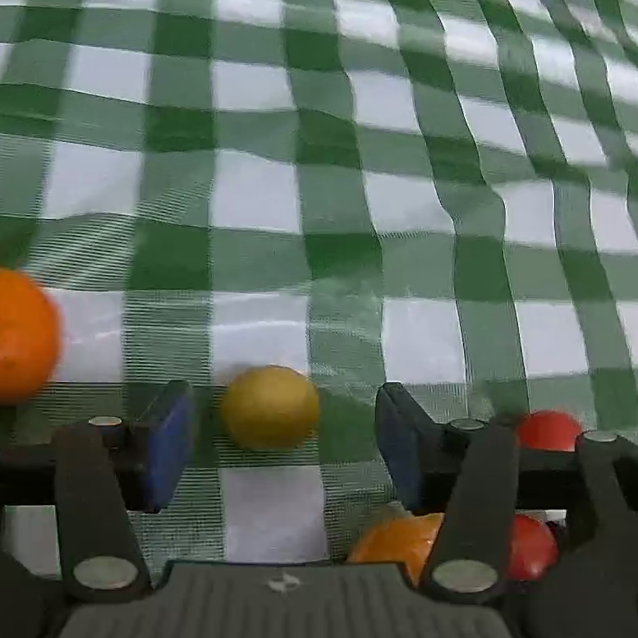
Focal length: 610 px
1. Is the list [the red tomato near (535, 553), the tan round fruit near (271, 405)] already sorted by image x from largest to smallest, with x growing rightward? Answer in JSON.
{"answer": "yes"}
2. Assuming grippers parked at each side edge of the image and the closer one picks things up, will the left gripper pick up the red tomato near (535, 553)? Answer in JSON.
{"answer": "no"}
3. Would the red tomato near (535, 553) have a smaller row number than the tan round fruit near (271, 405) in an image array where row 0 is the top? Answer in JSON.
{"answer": "no"}
